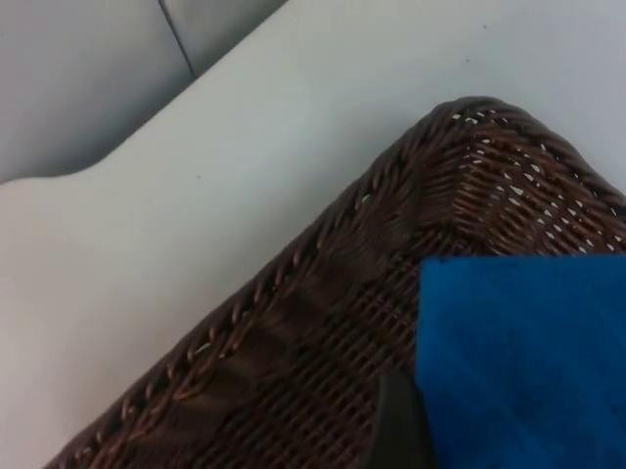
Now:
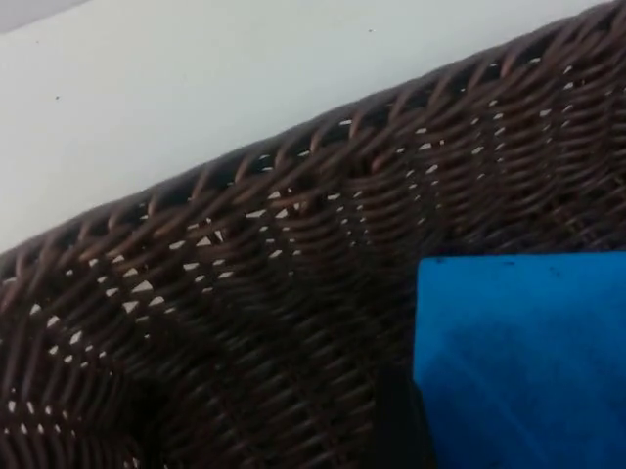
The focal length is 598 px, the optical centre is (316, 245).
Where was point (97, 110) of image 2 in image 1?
[8, 310]
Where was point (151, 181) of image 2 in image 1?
[74, 354]
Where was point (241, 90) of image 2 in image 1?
[115, 257]
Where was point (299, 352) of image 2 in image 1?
[228, 453]
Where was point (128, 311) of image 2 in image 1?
out of view
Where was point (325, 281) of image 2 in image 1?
[229, 402]
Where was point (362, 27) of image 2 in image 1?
[191, 174]
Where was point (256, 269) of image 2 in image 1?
[181, 425]
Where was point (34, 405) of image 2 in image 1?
out of view
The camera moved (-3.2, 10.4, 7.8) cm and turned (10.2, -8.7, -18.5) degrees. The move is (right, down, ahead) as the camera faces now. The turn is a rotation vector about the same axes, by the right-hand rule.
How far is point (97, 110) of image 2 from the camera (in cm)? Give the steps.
Match in image 1: (8, 310)
Lens distortion: small
Corrected for the turn = (8, 310) rotated by (-10.2, 8.7, 18.5) degrees = (88, 327)
Parallax in y = 327 - 110 = 217 px
Pixels from centre = 327 - 245 = 82 px
Depth = (focal length * move down - pixels from centre * move ahead) / parallax = (598 * 10.4 - 82 * 7.8) / 217 = (6219.2 - 639.6) / 217 = 5579.6 / 217 = 25.7 cm
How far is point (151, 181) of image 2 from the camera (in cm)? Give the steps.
Match in image 1: (74, 354)
Lens distortion: small
Corrected for the turn = (74, 354) rotated by (-10.2, 8.7, 18.5) degrees = (128, 389)
Parallax in y = 389 - 181 = 208 px
Pixels from centre = 389 - 245 = 144 px
Depth = (focal length * move down - pixels from centre * move ahead) / parallax = (598 * 10.4 - 144 * 7.8) / 208 = (6219.2 - 1123.2) / 208 = 5096 / 208 = 24.5 cm
